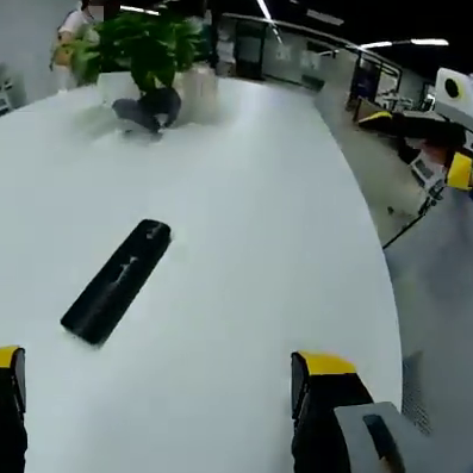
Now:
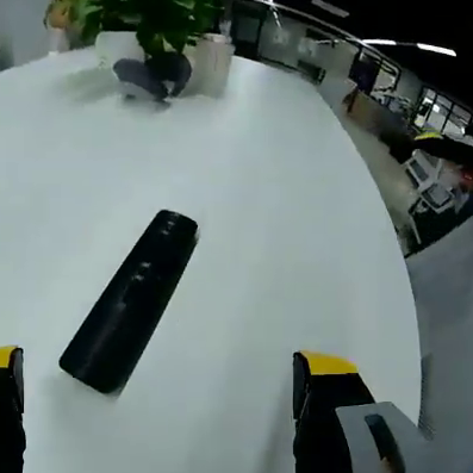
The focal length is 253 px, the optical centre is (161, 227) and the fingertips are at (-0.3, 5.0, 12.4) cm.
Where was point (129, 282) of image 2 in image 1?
[116, 273]
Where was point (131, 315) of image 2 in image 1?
[113, 296]
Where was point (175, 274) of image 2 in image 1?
[149, 267]
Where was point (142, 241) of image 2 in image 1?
[126, 243]
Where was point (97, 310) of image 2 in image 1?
[83, 298]
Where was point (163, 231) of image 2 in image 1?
[147, 236]
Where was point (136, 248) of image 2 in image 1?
[120, 249]
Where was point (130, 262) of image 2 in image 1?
[117, 260]
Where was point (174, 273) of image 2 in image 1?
[149, 266]
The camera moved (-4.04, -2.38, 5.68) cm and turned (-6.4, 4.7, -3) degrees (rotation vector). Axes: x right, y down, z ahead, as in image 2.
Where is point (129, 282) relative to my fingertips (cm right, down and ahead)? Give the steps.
In image 1: (116, 273)
Lens distortion: small
With the camera's turn undone = (116, 273) rotated by (6.4, -4.7, 3) degrees = (93, 242)
Disparity in y = 242 - 282 = -40 px
Pixels from centre = 242 - 227 = 15 px
Depth = (focal length × move down - pixels from centre × move ahead) / disparity = (253 × (-2.38) - 15 × 5.68) / (-40) = (-602.14 - 85.2) / (-40) = -687.34 / (-40) = 17.2 cm
Right of the camera = (x - centre x) × depth / focal length = (129 - 161) × 17.2 / 253 = -2.2 cm
Down from the camera = (y - centre y) × depth / focal length = (282 - 227) × 17.2 / 253 = 3.7 cm
Offset = (right, down, depth) - fingertips = (-2.2, 3.7, 17.2) - (-0.3, 5.0, 12.4) = (-1.9, -1.3, 4.8) cm
Between the fingers? no
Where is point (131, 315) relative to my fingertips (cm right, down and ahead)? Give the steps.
In image 1: (113, 296)
Lens distortion: small
With the camera's turn undone = (113, 296) rotated by (6.4, -4.7, 3) degrees = (90, 264)
Disparity in y = 264 - 315 = -51 px
Pixels from centre = 264 - 227 = 37 px
Depth = (focal length × move down - pixels from centre × move ahead) / disparity = (253 × (-2.38) - 37 × 5.68) / (-51) = (-602.14 - 210.16) / (-51) = -812.3 / (-51) = 15.9 cm
Right of the camera ≈ -2.0 cm
Down from the camera ≈ 5.8 cm
Offset = (right, down, depth) - fingertips = (-2.0, 5.8, 15.9) - (-0.3, 5.0, 12.4) = (-1.7, 0.8, 3.5) cm
Between the fingers? no
